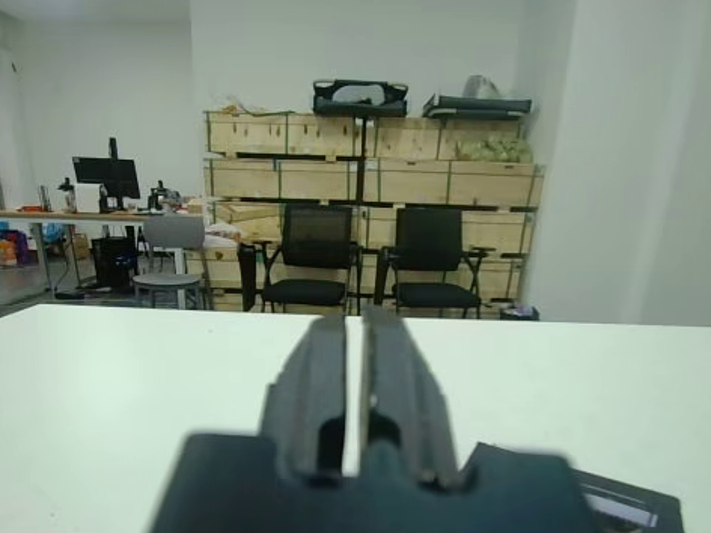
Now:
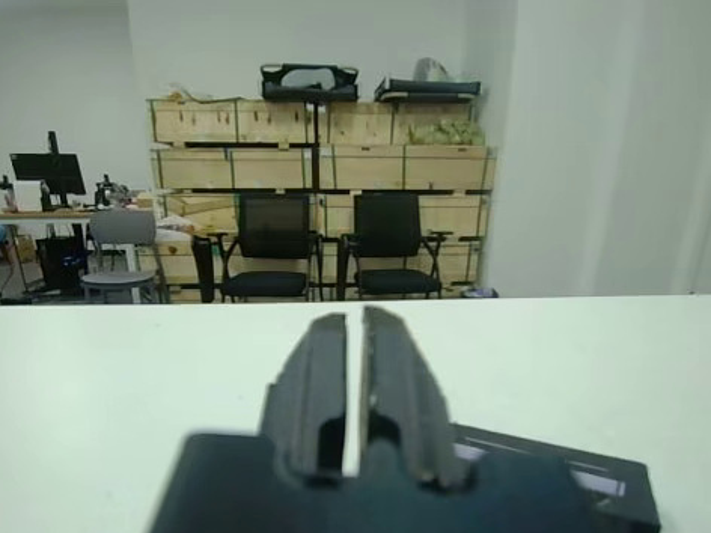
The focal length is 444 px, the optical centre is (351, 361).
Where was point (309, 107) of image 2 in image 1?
[358, 122]
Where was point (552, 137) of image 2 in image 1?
[602, 157]
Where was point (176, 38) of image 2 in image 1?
[235, 52]
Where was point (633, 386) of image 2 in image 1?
[672, 417]
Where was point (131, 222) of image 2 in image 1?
[181, 226]
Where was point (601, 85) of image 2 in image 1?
[656, 106]
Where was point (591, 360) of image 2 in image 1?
[630, 389]
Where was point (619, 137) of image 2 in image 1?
[673, 159]
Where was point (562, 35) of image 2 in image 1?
[617, 55]
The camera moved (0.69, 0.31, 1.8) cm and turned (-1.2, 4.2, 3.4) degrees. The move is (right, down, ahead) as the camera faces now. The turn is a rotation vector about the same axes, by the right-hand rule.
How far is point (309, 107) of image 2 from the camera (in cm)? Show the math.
Same point in image 1: (358, 122)
Lens distortion: small
Without the rotation = (358, 122) rotated by (1.2, -4.2, -3.4) degrees = (311, 110)
Parallax in y = 110 - 107 = 3 px, too small to triangulate
Depth by eye ≈ 251.0 cm
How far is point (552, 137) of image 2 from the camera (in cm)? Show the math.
Same point in image 1: (602, 157)
Lens distortion: small
Without the rotation = (602, 157) rotated by (1.2, -4.2, -3.4) degrees = (551, 140)
Parallax in y = 140 - 137 = 3 px, too small to triangulate
Depth by eye ≈ 222.0 cm
